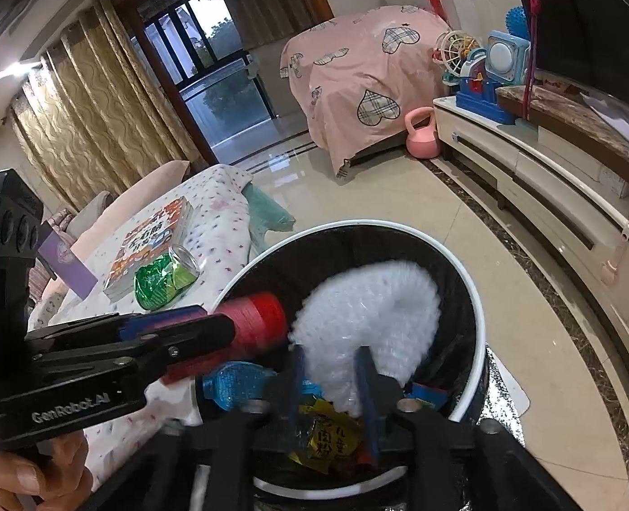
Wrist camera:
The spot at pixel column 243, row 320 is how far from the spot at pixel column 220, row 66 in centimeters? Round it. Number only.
383
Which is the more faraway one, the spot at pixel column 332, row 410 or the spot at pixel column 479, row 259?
spot at pixel column 479, row 259
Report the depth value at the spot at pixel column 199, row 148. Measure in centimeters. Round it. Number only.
211
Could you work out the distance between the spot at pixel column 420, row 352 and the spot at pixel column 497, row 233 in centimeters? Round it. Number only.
84
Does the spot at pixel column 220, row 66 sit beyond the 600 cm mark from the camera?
no
